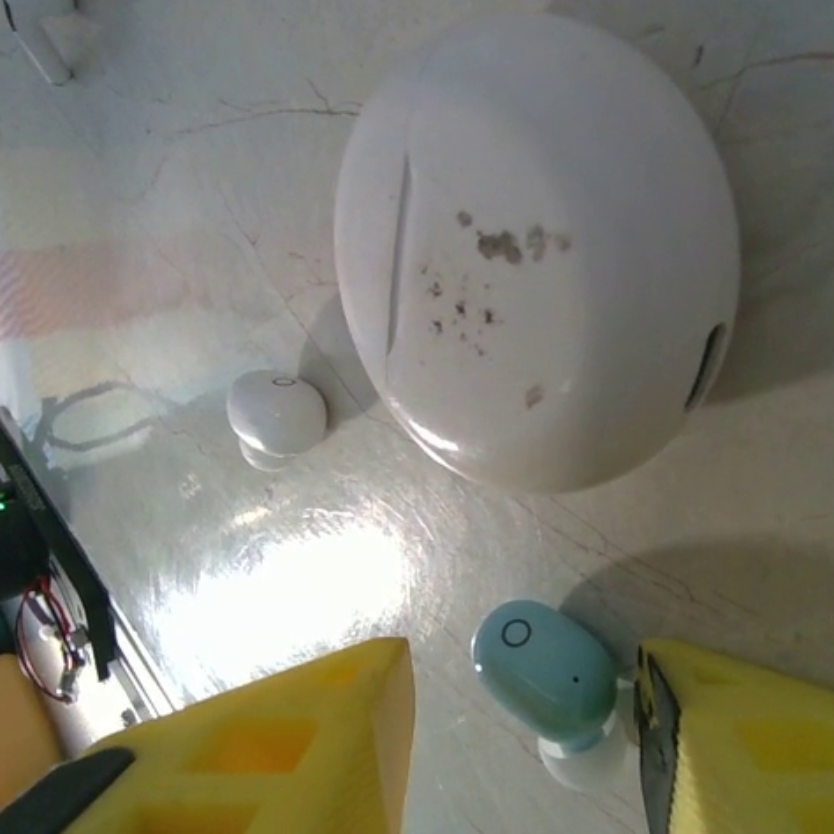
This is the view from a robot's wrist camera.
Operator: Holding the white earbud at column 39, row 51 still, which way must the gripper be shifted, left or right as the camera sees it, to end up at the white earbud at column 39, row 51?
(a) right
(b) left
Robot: b
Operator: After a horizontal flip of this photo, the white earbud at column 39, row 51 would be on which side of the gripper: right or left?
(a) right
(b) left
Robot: a
